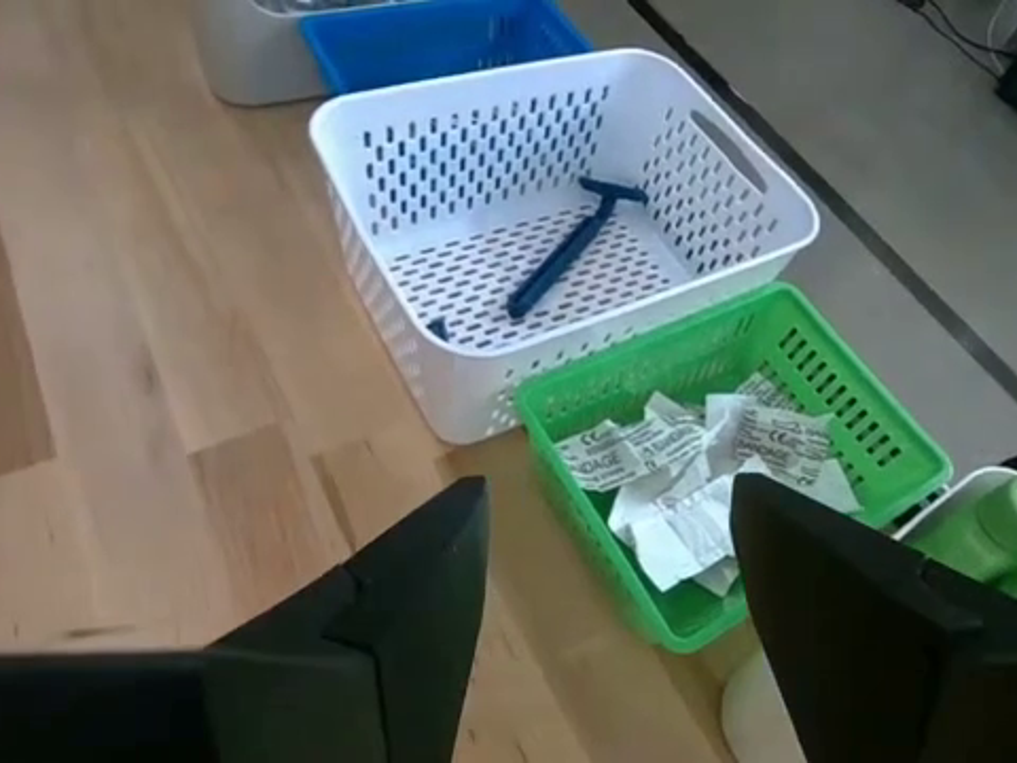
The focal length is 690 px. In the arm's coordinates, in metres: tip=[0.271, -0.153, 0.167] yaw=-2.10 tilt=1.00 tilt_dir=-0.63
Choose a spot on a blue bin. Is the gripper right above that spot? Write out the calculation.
Blue bin: pixel (395, 43)
Spot straight below the gripper: (508, 714)
Offset right in the picture ≈ -0.087 m
Offset up in the picture ≈ 0.349 m
Picture right, in the arm's axes = (cos(yaw), sin(yaw)) = (cos(-2.10), sin(-2.10)) = (-0.505, -0.863)
Picture up, in the arm's axes = (-sin(yaw), cos(yaw)) = (0.863, -0.505)
Move = offset right * picture right + offset up * picture up = -0.087 * (-0.505, -0.863) + 0.349 * (0.863, -0.505) = (0.345, -0.101) m
Goal = tip + move = (0.271, -0.153) + (0.345, -0.101) = (0.616, -0.254) m
Distance to move = sqrt(0.345^2 + (-0.101)^2) = 0.359 m
Lined up (within 0.02 m)? 0.359 >= 0.02, so no
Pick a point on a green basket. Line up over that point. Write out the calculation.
Green basket: pixel (765, 335)
Spot straight below the gripper: (508, 714)
Offset right in the picture ≈ 0.116 m
Offset up in the picture ≈ 0.166 m
Picture right, in the arm's axes = (cos(yaw), sin(yaw)) = (cos(-2.10), sin(-2.10)) = (-0.505, -0.863)
Picture up, in the arm's axes = (-sin(yaw), cos(yaw)) = (0.863, -0.505)
Move = offset right * picture right + offset up * picture up = 0.116 * (-0.505, -0.863) + 0.166 * (0.863, -0.505) = (0.085, -0.184) m
Goal = tip + move = (0.271, -0.153) + (0.085, -0.184) = (0.356, -0.337) m
Distance to move = sqrt(0.085^2 + (-0.184)^2) = 0.203 m
Lined up to begin with (within 0.02 m)? 0.203 >= 0.02, so no
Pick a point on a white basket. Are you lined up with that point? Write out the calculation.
White basket: pixel (454, 155)
Spot straight below the gripper: (508, 714)
Offset right in the picture ≈ -0.043 m
Offset up in the picture ≈ 0.246 m
Picture right, in the arm's axes = (cos(yaw), sin(yaw)) = (cos(-2.10), sin(-2.10)) = (-0.505, -0.863)
Picture up, in the arm's axes = (-sin(yaw), cos(yaw)) = (0.863, -0.505)
Move = offset right * picture right + offset up * picture up = -0.043 * (-0.505, -0.863) + 0.246 * (0.863, -0.505) = (0.234, -0.087) m
Goal = tip + move = (0.271, -0.153) + (0.234, -0.087) = (0.505, -0.240) m
Distance to move = sqrt(0.234^2 + (-0.087)^2) = 0.250 m
Lined up (within 0.02 m)? 0.250 >= 0.02, so no
